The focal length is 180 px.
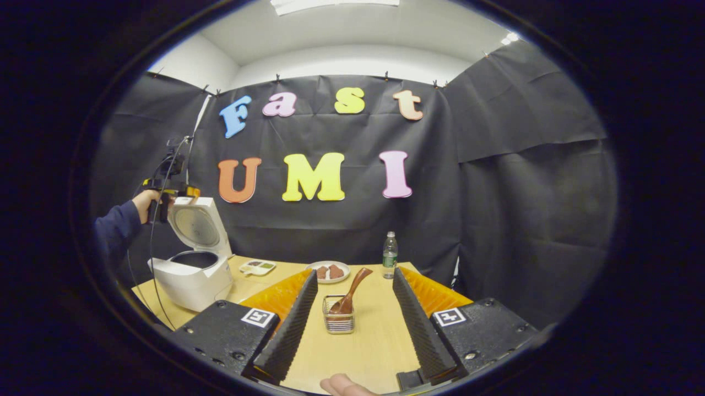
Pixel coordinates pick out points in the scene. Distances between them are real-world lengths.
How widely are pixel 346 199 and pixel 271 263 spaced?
559 millimetres

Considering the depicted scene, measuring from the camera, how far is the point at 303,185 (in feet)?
3.120

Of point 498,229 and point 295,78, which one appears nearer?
point 498,229

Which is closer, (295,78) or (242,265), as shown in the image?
(242,265)

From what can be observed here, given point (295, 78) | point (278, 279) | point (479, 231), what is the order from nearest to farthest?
point (278, 279), point (479, 231), point (295, 78)

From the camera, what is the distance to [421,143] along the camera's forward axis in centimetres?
94.5

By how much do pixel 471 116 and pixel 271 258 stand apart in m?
1.556

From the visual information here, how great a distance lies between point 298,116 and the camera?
95.2 cm

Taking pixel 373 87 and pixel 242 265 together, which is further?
pixel 373 87

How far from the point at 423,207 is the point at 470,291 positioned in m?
0.696

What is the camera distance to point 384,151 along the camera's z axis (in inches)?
38.37

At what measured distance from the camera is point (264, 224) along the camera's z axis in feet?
2.989

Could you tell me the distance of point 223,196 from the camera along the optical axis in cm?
85.7

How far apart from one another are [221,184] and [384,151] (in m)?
1.019

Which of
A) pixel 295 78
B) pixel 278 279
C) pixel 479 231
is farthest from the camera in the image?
pixel 295 78

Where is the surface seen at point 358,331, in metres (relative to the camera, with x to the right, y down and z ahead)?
(0.010, 0.401, 0.350)

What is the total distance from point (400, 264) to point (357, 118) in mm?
986

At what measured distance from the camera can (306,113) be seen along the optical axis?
3.147 feet

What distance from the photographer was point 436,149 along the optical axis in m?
0.971

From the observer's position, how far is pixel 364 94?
0.987 m

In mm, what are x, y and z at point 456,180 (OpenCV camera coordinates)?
(625, -146, 954)

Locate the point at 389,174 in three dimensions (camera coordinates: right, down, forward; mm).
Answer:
(192, -169, 954)

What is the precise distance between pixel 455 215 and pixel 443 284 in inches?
21.71
